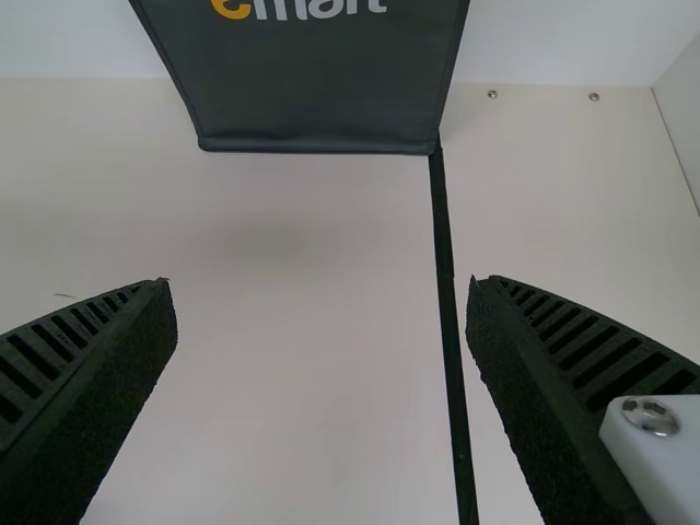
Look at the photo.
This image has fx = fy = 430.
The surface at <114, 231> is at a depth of 48.6 cm.
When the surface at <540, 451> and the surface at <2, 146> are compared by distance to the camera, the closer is the surface at <540, 451>.
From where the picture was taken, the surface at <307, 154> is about 53.4 cm away.
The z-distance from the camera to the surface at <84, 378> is 7.6 cm.
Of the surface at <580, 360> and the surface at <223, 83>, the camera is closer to the surface at <580, 360>.
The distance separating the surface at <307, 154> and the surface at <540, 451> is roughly 49.7 cm.
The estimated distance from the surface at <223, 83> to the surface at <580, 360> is 45.7 cm.
